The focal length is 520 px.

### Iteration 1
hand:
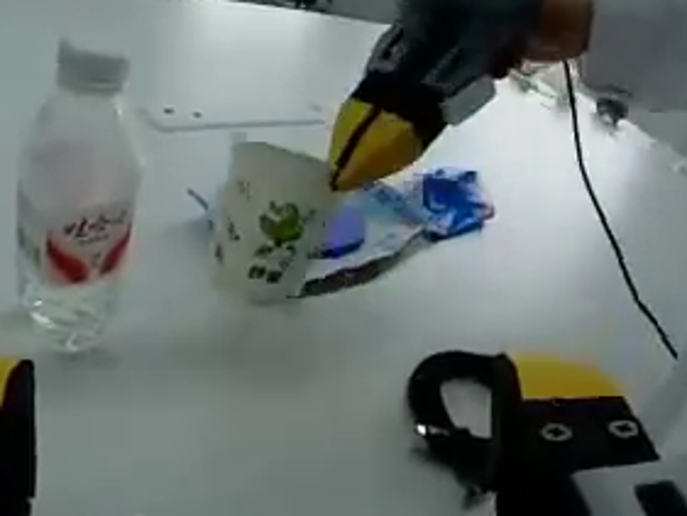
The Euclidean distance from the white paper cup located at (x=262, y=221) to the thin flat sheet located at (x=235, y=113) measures 38.3 cm.
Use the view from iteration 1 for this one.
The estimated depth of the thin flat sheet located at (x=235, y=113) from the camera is 60.1 cm.
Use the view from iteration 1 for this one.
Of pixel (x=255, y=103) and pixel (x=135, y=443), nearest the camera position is pixel (x=135, y=443).

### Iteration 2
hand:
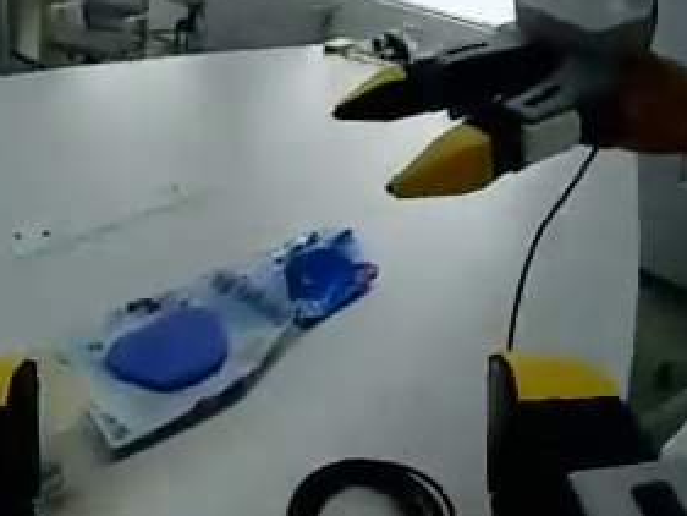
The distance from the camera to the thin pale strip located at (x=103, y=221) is 54.7 cm.
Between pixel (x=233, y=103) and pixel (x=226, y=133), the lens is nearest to pixel (x=226, y=133).
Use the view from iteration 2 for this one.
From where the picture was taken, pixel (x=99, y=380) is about 35.7 cm away.
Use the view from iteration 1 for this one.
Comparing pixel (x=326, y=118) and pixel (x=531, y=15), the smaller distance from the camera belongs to pixel (x=531, y=15).
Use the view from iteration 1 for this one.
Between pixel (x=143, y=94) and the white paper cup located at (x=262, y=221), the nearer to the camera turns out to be the white paper cup located at (x=262, y=221).
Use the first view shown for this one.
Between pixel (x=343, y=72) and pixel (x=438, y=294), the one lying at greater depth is pixel (x=343, y=72).
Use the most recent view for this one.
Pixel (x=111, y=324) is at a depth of 41.6 cm.
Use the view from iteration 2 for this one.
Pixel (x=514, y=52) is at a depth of 26.8 cm.
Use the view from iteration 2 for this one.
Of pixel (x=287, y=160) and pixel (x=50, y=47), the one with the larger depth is pixel (x=50, y=47).
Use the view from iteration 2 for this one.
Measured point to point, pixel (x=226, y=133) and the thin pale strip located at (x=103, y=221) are 36.5 cm apart.
